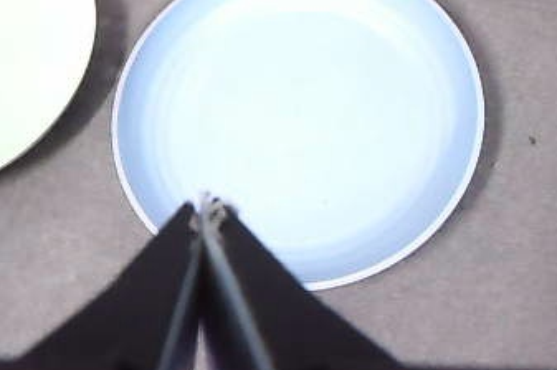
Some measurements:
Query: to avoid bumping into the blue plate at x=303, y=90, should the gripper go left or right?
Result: left
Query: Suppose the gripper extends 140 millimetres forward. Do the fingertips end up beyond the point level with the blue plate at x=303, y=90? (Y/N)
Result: N
